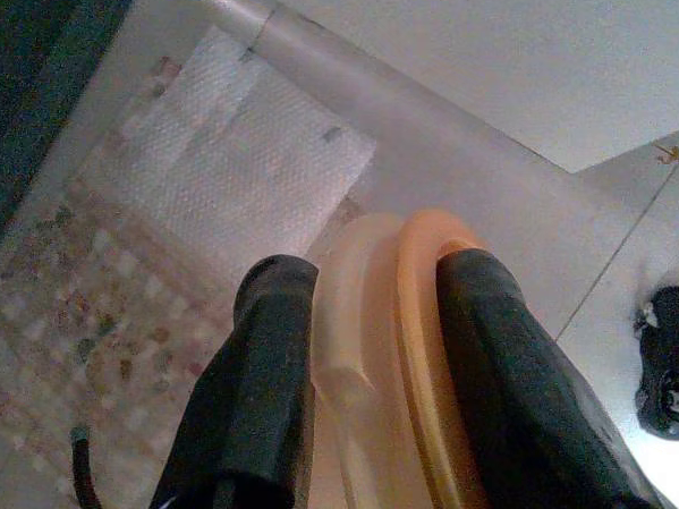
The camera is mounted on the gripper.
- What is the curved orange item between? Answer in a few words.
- The two gripper fingers
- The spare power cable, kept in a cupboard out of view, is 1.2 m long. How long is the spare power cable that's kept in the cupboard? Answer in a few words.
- 1.2 m long
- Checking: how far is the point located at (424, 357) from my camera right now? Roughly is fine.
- approx. 0.07 metres
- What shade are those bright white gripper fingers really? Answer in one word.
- Black
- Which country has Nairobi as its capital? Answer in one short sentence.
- Nairobi is the capital of Kenya.
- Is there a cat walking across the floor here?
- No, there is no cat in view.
